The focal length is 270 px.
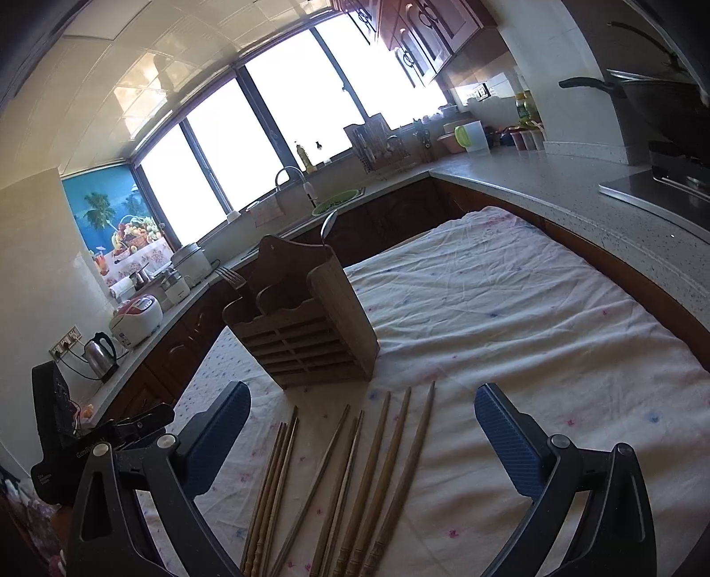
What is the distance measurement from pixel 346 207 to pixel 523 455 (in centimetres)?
135.0

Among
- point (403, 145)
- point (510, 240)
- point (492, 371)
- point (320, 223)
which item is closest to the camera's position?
point (492, 371)

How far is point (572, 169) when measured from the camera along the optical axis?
0.420 m

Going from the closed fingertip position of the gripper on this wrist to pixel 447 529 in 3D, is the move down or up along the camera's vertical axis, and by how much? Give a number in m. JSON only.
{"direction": "down", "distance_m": 0.117}

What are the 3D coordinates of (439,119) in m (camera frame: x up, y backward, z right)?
(1.230, -1.454, 0.518)

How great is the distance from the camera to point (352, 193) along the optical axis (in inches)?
60.09

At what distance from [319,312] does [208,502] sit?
0.884ft

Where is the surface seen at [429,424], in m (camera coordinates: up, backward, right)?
(-0.105, -0.220, 0.061)

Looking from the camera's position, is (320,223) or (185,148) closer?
(320,223)

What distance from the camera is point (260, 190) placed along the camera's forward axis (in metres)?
1.953

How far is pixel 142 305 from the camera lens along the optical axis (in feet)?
3.539

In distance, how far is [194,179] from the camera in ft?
6.121

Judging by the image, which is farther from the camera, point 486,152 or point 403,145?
point 403,145

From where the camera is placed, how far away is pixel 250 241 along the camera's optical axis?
1947mm

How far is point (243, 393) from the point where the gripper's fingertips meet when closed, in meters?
0.057

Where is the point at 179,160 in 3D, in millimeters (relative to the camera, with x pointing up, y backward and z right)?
(1275, -1765, -1591)

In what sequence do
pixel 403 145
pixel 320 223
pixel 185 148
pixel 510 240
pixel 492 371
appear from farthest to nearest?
1. pixel 185 148
2. pixel 403 145
3. pixel 320 223
4. pixel 510 240
5. pixel 492 371

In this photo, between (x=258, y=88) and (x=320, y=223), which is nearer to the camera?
(x=320, y=223)

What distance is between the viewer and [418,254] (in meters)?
0.518

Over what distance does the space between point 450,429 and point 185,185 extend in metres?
2.608

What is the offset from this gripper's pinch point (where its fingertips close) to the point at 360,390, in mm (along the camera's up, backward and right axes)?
(-59, -166, -1)

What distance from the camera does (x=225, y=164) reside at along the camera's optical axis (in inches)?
72.38

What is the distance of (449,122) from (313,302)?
1.832 metres

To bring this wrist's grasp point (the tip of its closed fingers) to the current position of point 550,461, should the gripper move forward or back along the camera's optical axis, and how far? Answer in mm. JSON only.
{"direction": "back", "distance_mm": 74}

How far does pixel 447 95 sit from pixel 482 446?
2.167 meters

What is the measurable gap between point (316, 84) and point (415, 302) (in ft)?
6.676

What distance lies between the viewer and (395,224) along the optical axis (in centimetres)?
132.9
